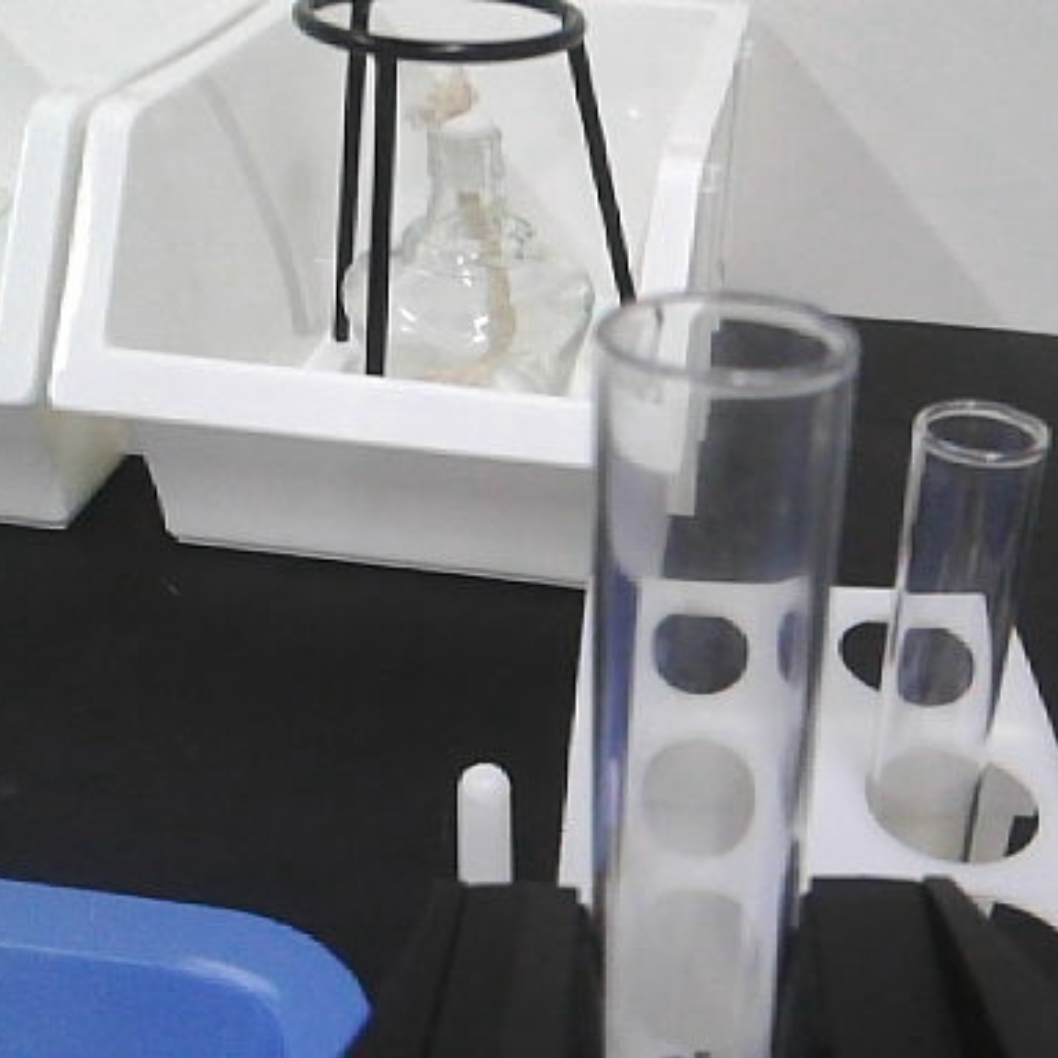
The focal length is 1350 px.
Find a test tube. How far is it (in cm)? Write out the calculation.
Position in the image: (979, 453)
Opposite edges: (912, 843), (986, 403)
Size in the image = sqrt((986 - 912)^2 + (843 - 403)^2) = 446 px
Real size ≈ 5.7 cm
Depth = focal length * real size / size in the image = 1350 * 5.7 / 446 = 17.3 cm
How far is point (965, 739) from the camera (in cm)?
17.4
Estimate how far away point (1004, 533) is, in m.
0.16
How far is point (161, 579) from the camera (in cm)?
37.9
